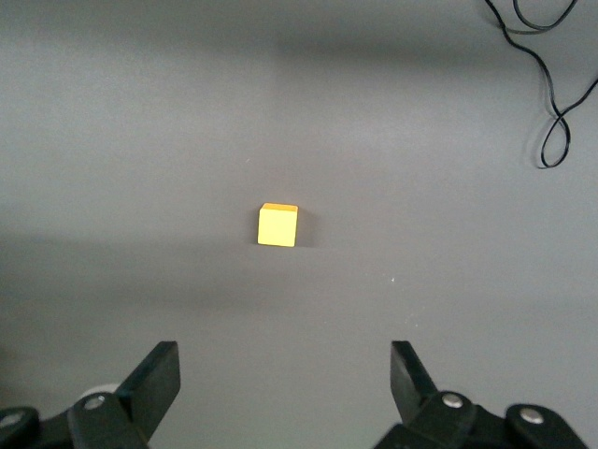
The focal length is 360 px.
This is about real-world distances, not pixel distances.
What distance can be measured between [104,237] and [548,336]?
72.7 centimetres

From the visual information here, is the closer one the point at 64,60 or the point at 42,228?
the point at 64,60

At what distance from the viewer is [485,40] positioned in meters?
0.496

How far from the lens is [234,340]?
1.934 feet

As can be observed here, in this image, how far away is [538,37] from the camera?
0.495m

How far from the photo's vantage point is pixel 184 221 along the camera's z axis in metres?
0.549

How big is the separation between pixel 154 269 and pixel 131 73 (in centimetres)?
29.0

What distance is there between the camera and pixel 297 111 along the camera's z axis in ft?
1.691

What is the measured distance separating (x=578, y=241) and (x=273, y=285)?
478mm

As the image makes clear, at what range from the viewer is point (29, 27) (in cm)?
49.4

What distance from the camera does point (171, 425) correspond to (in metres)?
0.623

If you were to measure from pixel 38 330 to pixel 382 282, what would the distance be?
1.852ft

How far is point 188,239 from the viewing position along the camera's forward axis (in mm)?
555

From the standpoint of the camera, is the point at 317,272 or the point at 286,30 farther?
the point at 317,272

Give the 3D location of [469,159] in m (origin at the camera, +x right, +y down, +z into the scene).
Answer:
(0.247, -0.097, 0.528)

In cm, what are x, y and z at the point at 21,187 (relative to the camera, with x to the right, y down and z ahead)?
(-42.2, -5.8, 53.9)

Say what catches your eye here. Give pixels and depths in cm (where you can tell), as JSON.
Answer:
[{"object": "yellow block", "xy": [277, 225], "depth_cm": 49.8}, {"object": "grey worktop", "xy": [112, 139], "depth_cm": 52.4}, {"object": "black cable", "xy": [551, 92]}]

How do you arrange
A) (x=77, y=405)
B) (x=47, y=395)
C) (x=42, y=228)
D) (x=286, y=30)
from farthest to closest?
1. (x=47, y=395)
2. (x=42, y=228)
3. (x=286, y=30)
4. (x=77, y=405)
